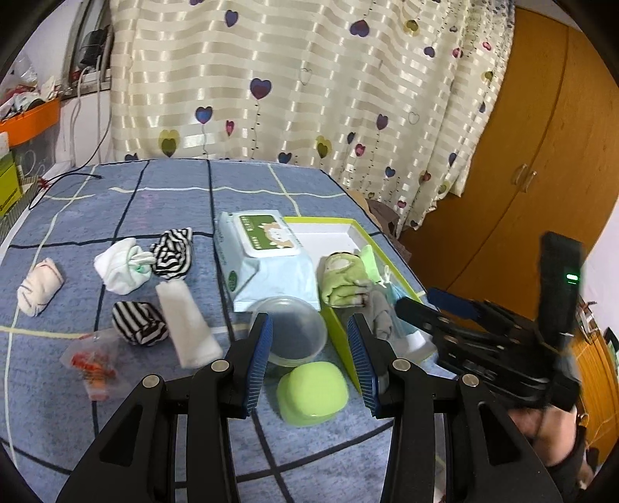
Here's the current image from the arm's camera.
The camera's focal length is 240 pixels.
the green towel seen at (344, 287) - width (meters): 0.063
